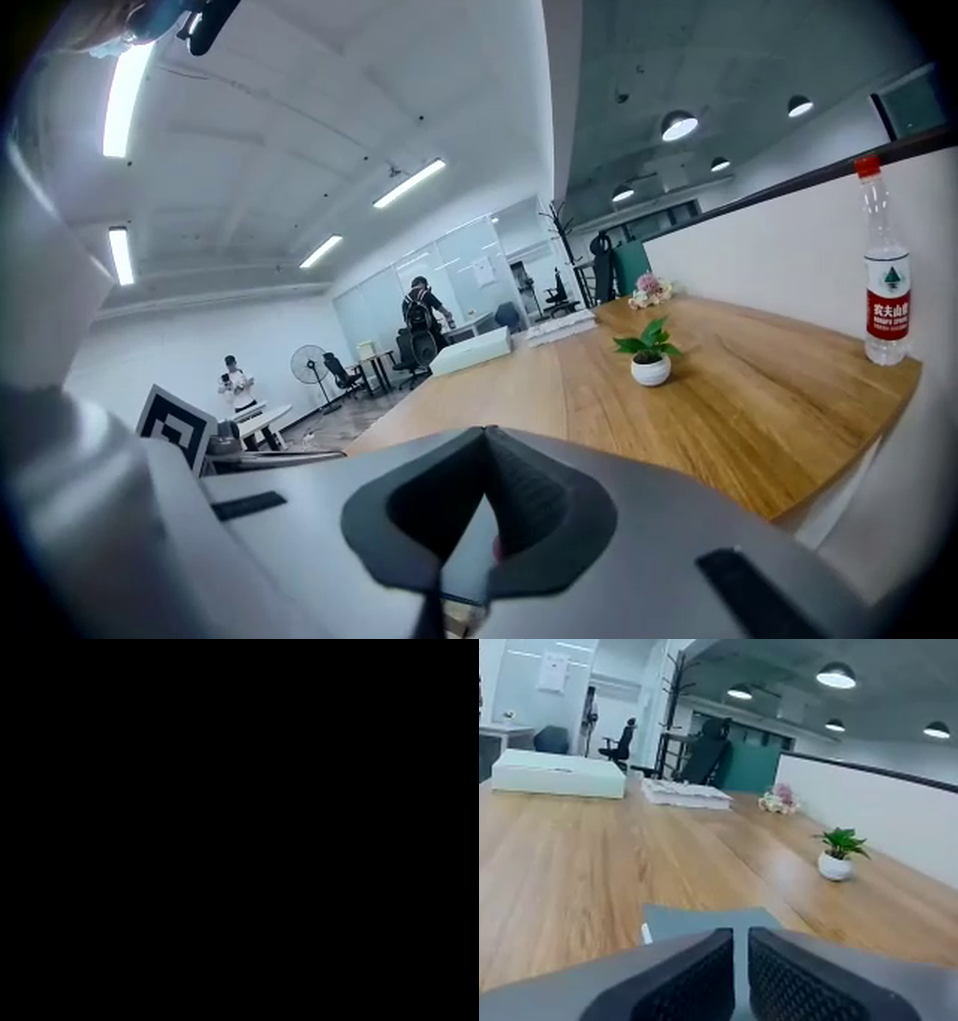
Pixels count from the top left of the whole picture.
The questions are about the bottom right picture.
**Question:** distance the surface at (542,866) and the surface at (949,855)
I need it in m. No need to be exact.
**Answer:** 0.79

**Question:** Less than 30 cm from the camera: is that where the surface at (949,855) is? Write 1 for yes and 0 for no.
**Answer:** 0

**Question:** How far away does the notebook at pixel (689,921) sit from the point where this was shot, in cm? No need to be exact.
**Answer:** 27

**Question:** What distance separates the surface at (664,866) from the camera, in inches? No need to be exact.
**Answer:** 16

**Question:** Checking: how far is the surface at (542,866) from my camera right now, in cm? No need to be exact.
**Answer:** 32

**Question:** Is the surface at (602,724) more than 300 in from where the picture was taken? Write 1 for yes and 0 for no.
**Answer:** 0

